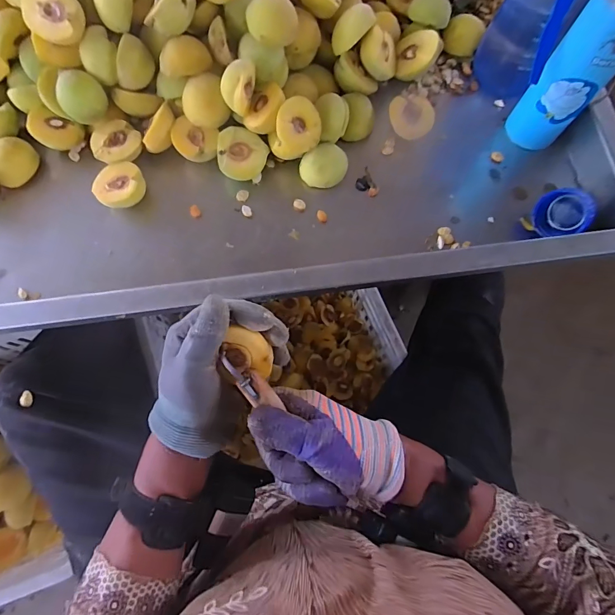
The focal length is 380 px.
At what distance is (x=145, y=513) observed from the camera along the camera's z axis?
0.950 feet

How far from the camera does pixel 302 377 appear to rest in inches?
24.71

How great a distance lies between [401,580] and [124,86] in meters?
0.580

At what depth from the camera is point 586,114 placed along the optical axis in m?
0.485

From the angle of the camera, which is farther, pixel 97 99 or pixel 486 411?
pixel 486 411

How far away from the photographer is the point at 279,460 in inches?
12.04

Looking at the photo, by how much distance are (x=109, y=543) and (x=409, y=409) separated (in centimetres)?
47.5

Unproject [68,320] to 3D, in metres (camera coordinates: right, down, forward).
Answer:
(-0.253, 0.013, 0.400)

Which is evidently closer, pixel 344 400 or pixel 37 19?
pixel 37 19

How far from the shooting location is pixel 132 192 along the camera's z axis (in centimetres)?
46.3

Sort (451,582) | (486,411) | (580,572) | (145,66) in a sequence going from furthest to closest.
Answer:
(486,411)
(145,66)
(580,572)
(451,582)

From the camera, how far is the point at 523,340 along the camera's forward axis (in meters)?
1.086

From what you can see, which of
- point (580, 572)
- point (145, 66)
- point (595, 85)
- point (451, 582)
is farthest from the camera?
point (145, 66)

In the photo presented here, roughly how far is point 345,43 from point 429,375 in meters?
0.492

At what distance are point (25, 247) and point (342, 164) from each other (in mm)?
413

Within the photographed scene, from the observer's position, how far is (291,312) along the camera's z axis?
67.3 centimetres

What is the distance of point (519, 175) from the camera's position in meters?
0.550

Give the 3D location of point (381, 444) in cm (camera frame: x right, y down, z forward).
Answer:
(5.6, 10.5, 29.6)

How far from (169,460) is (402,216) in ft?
1.250

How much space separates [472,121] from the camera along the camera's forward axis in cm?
56.1

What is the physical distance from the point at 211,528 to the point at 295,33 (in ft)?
1.753

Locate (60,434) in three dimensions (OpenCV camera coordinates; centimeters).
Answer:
(-26.3, 13.5, 40.5)

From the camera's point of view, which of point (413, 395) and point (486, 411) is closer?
point (486, 411)
